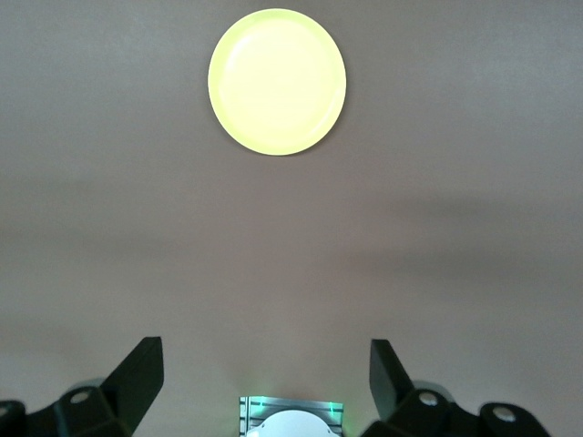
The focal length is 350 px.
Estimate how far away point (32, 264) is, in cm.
58.5
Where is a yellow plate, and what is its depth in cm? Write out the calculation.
Pixel: (276, 70)
Edges: (208, 82), (345, 82)
Size in the image = 345 - 208 = 137 px
Actual size ≈ 18.6 cm
Depth = focal length * actual size / size in the image = 350 * 18.6 / 137 = 47.5 cm
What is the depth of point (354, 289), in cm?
57.3
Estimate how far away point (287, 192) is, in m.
0.532
